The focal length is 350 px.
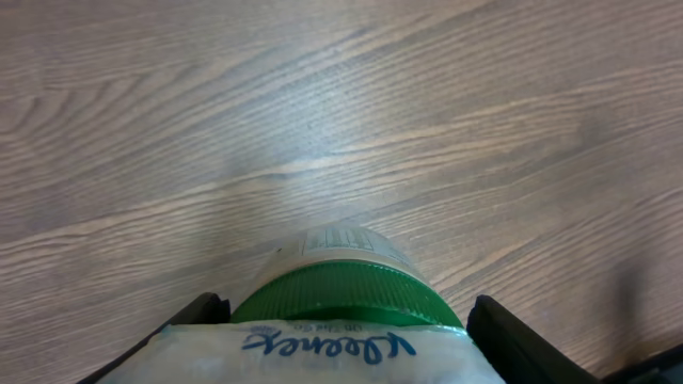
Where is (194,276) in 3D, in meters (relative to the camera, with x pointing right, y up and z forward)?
(-0.149, -0.085, 0.348)

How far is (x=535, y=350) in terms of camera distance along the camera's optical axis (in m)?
0.064

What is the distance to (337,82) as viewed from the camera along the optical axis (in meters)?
0.370

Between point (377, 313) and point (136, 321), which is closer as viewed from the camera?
point (377, 313)

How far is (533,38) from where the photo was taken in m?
0.411

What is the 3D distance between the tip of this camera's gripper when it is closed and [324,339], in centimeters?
3.2

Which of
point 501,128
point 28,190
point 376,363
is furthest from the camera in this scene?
point 501,128

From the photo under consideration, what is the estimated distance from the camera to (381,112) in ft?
1.244

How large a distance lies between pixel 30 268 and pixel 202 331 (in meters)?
0.371

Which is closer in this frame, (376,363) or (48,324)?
(376,363)

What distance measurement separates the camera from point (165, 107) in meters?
0.340

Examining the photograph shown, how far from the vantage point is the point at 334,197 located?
0.372 meters

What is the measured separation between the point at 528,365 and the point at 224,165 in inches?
13.12

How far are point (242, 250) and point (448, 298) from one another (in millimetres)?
237

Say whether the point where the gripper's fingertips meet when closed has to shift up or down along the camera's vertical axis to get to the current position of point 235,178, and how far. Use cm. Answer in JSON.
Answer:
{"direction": "up", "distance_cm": 4.8}

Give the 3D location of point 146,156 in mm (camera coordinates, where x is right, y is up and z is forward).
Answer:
(-192, 36, 338)

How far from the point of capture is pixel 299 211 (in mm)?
365

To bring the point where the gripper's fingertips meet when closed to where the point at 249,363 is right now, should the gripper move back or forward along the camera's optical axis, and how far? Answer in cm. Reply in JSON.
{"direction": "back", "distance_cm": 3.7}

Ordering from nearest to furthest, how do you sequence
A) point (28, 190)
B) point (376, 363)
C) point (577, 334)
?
point (376, 363), point (28, 190), point (577, 334)

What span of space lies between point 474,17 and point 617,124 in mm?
231

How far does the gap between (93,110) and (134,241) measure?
5.19 inches

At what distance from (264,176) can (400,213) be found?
0.153 metres

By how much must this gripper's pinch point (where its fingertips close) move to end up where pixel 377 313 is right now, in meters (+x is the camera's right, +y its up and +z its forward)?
(0.009, 0.007, -0.018)

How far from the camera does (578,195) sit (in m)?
0.427

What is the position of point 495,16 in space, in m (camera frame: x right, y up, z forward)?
(0.178, 0.206, 0.401)

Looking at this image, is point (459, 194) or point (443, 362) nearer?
point (443, 362)

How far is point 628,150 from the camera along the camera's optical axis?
1.439 feet
